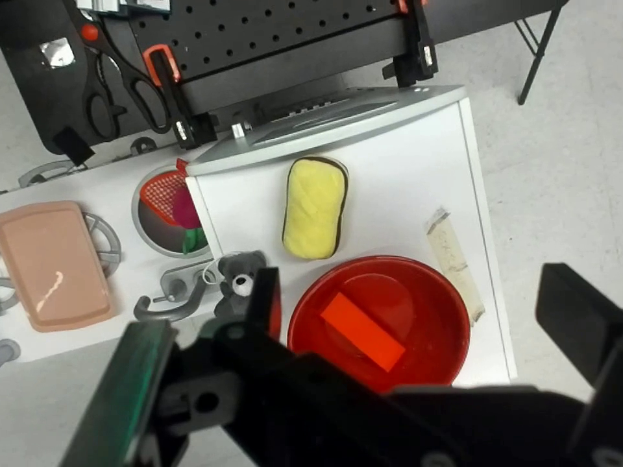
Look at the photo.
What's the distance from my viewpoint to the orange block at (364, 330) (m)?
~0.444 metres.
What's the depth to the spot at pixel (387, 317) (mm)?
~458 millimetres.
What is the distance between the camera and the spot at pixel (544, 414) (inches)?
~3.5 inches.
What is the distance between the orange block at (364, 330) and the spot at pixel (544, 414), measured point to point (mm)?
~359 millimetres.
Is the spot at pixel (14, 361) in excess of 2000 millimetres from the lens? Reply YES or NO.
NO.
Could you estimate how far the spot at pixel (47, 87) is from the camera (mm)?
~515 millimetres.
